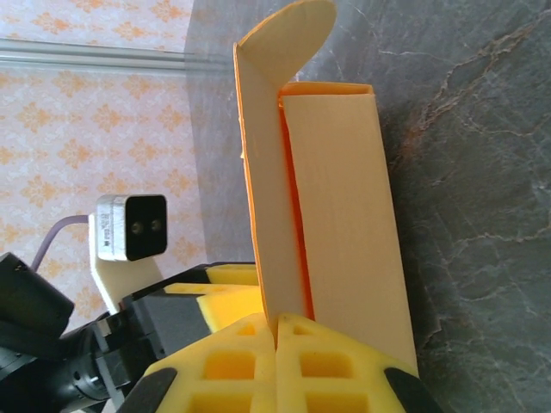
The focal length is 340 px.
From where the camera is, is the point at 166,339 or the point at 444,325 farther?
the point at 166,339

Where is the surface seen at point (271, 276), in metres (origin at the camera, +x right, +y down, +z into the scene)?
(-0.002, 0.019, 0.090)

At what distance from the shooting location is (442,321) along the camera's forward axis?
0.430 feet

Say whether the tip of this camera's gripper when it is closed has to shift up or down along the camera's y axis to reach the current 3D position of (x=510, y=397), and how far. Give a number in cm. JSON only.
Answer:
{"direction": "down", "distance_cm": 2.8}

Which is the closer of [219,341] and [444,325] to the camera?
[219,341]

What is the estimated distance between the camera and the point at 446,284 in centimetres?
12.8

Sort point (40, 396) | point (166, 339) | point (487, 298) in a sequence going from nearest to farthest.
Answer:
1. point (487, 298)
2. point (166, 339)
3. point (40, 396)

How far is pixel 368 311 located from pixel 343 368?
0.173 feet

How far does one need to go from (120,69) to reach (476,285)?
0.753m

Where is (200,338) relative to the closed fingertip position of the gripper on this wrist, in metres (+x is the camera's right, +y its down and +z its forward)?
(-0.041, 0.034, 0.078)

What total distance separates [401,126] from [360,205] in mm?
44

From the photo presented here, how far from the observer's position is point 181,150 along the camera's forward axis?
0.717 meters

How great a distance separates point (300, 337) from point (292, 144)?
2.60 inches

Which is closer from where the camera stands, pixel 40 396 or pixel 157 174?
pixel 40 396

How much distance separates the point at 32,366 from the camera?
23.3cm

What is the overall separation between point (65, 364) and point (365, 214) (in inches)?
9.02

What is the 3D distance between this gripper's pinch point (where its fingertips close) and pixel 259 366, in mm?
29

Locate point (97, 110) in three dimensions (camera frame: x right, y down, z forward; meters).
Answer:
(-0.361, -0.186, 0.665)

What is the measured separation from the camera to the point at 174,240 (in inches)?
27.08

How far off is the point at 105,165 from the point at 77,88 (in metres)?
0.162

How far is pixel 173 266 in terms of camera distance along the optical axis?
0.681 metres

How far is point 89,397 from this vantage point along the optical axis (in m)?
0.225

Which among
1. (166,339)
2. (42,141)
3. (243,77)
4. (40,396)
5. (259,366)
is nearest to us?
(259,366)

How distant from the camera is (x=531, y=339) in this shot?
3.97 inches

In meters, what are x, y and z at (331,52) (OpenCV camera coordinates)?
(0.029, -0.084, 0.185)

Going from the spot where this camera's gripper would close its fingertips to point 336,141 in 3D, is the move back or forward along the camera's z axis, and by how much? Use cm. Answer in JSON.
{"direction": "forward", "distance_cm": 3.0}

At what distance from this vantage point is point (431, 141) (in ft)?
0.421
